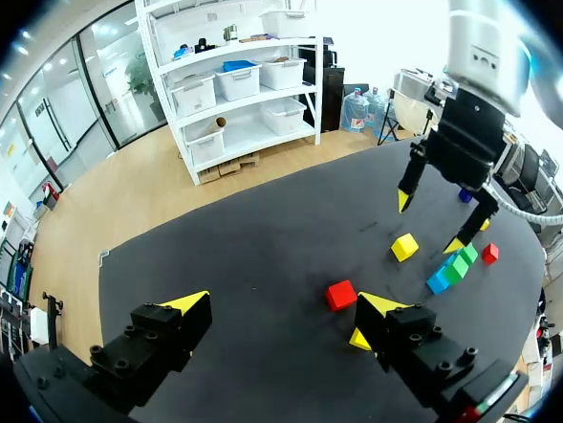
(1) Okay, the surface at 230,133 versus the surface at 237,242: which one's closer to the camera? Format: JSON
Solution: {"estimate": "surface at 237,242"}
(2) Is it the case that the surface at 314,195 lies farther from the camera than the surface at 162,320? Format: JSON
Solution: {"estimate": true}
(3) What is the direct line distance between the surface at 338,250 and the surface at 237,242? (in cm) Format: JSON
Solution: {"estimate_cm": 16.5}
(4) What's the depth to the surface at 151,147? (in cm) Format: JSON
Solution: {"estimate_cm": 209.3}
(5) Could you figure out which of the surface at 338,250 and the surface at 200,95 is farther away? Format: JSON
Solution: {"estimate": "surface at 200,95"}
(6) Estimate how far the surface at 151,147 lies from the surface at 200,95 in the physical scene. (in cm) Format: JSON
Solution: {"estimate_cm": 153.4}
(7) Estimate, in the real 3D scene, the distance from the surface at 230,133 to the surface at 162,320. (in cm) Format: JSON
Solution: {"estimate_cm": 182.7}
